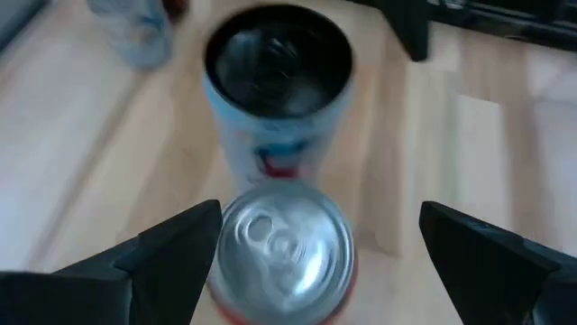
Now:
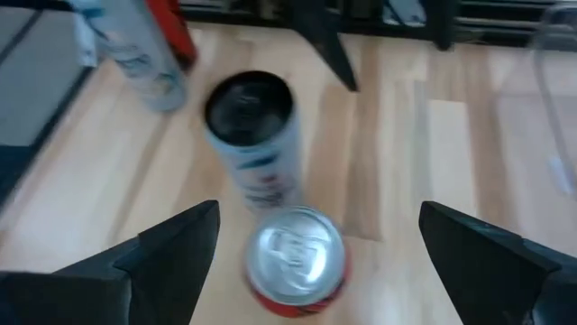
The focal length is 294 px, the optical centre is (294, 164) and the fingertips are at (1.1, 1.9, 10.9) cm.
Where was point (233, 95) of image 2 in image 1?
[257, 37]
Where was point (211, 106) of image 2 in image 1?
[218, 48]
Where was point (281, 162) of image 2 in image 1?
[315, 149]
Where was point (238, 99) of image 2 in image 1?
[265, 45]
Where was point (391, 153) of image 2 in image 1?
[415, 150]
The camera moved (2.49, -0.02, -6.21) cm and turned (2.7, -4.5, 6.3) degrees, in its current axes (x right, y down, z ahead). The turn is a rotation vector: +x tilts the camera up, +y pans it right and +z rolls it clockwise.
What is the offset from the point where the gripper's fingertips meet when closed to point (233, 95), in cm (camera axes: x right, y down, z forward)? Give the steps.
Match in image 1: (257, 37)
Lens distortion: small
Without the rotation = (257, 37) rotated by (-2.7, 4.5, -6.3) degrees = (268, 57)
Parallax in y = 57 - 95 = -38 px
Pixels from centre = 57 - 164 = -107 px
Depth = (focal length * move down - pixels from centre * move ahead) / parallax = (294 * (-0.02) - (-107) * (-6.21)) / (-38) = (-5.88 - 664.47) / (-38) = -670.35 / (-38) = 17.6 cm
Right of the camera = (x - centre x) * depth / focal length = (233 - 294) * 17.6 / 294 = -3.7 cm
Down from the camera = (y - centre y) * depth / focal length = (95 - 164) * 17.6 / 294 = -4.1 cm
From the fingertips = (right, down, depth) - fingertips = (-3.7, -4.1, 17.6) - (1.1, 1.9, 10.9) = (-4.8, -6.0, 6.7) cm
Would the fingertips close on that exact spot? no
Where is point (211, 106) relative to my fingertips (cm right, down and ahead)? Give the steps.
Match in image 1: (218, 48)
Lens distortion: small
Without the rotation = (218, 48) rotated by (-2.7, 4.5, -6.3) degrees = (232, 73)
Parallax in y = 73 - 106 = -33 px
Pixels from centre = 73 - 164 = -91 px
Depth = (focal length * move down - pixels from centre * move ahead) / parallax = (294 * (-0.02) - (-91) * (-6.21)) / (-33) = (-5.88 - 565.11) / (-33) = -570.99 / (-33) = 17.3 cm
Right of the camera = (x - centre x) * depth / focal length = (211 - 294) * 17.3 / 294 = -4.9 cm
Down from the camera = (y - centre y) * depth / focal length = (106 - 164) * 17.3 / 294 = -3.4 cm
From the fingertips = (right, down, depth) - fingertips = (-4.9, -3.4, 17.3) - (1.1, 1.9, 10.9) = (-6.0, -5.3, 6.4) cm
Would the fingertips close on that exact spot? no
